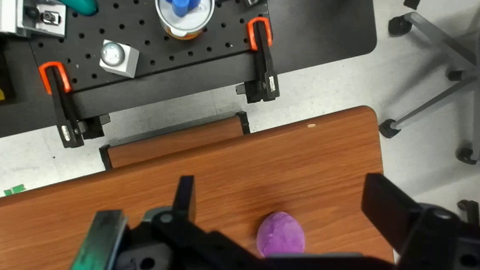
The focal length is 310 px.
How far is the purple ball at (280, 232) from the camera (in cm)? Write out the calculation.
Real span ≈ 6.5 cm
Opposite edges: (256, 235), (303, 231)
Apparent span = √((303 - 256)² + (235 - 231)²) = 47 px
Depth = focal length × real span / apparent span = 310 × 6.5 / 47 = 42.9 cm
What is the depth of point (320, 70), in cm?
117.9
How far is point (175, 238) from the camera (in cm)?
10.2
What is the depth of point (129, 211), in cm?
40.2
